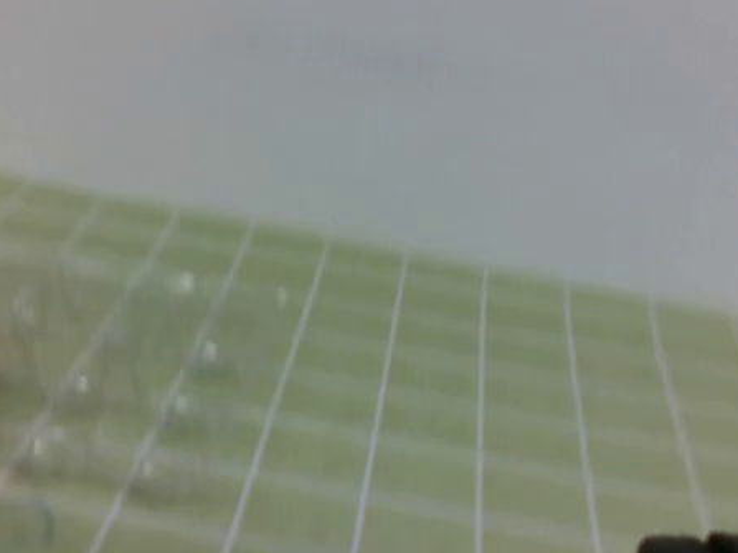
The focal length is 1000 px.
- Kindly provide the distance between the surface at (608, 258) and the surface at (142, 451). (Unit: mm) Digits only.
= 323
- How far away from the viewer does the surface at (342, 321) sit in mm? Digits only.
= 544
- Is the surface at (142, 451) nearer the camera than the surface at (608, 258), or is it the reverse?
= surface at (142, 451)
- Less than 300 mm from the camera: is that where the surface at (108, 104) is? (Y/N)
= N.
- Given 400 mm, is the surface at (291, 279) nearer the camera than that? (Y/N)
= N.
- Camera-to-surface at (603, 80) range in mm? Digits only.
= 570
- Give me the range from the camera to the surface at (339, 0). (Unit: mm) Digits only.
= 565
